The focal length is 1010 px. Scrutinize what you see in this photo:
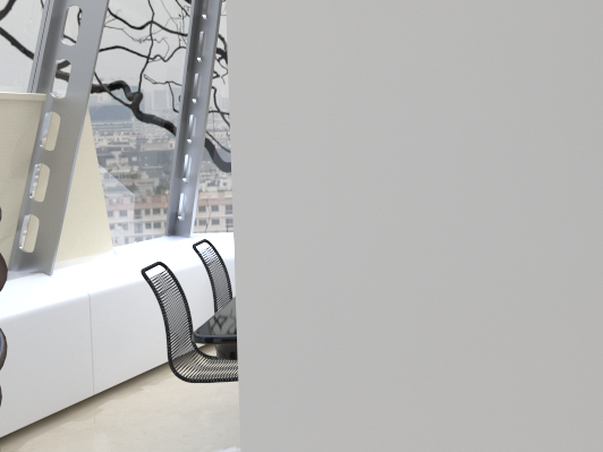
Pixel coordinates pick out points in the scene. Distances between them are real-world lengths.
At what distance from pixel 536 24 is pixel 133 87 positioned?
6.45m

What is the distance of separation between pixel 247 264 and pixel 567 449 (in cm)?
10

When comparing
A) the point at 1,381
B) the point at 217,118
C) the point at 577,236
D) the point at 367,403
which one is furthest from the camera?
the point at 217,118

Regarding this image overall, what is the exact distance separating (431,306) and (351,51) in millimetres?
73

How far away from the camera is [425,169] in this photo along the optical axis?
268mm

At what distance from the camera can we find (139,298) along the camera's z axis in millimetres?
6152

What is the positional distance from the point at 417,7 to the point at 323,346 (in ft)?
0.32

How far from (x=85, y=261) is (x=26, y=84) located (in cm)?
121

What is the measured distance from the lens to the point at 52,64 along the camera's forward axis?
18.4ft

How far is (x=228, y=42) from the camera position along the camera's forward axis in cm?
28

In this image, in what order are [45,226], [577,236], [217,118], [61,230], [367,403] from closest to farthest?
1. [577,236]
2. [367,403]
3. [45,226]
4. [61,230]
5. [217,118]

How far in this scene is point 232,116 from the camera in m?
0.29

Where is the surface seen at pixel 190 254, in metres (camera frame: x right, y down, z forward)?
(-0.75, 0.19, 6.97)

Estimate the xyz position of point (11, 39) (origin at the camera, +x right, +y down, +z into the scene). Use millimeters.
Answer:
(-1494, -970, 5323)

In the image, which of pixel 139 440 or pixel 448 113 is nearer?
pixel 448 113

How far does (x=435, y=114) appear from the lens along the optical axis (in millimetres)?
267

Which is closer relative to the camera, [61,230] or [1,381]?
[1,381]

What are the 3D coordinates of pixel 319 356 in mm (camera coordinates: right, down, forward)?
(5, 37, 285)

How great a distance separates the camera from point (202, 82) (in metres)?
7.04

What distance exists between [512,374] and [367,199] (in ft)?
0.20

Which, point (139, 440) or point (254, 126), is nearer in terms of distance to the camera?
point (254, 126)

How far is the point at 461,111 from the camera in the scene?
0.87 ft

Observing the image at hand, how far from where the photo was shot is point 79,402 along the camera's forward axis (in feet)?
18.9
